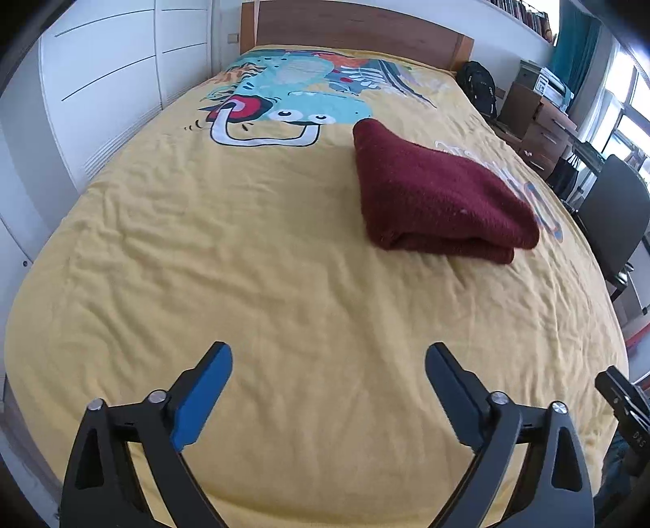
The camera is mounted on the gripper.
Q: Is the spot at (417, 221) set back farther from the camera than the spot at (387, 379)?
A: Yes
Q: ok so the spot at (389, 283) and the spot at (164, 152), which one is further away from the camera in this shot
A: The spot at (164, 152)
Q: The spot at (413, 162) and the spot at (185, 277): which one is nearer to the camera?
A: The spot at (185, 277)
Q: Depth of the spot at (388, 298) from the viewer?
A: 10.4 in
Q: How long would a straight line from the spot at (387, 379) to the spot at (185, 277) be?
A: 9.5 in
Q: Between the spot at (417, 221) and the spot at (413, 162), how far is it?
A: 3.8 in
